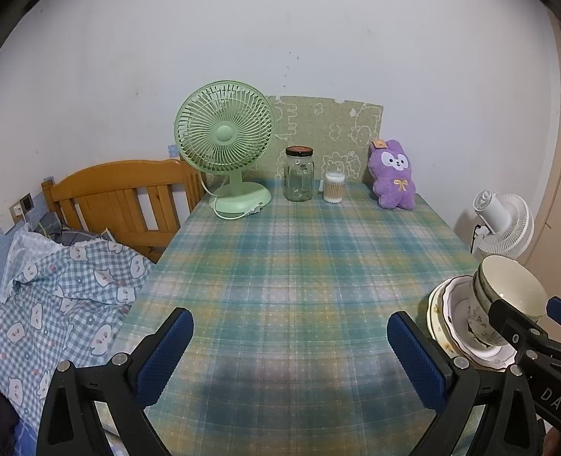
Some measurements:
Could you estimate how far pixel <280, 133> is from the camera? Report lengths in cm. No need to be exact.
Roughly 66 cm.

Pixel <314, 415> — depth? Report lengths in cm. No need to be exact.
19 cm.

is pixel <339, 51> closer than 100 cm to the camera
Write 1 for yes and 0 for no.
1

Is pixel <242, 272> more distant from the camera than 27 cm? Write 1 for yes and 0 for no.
1

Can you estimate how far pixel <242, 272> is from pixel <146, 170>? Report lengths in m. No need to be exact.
0.57 m or so.

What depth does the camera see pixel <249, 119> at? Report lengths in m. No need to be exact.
I'd estimate 0.43 m.

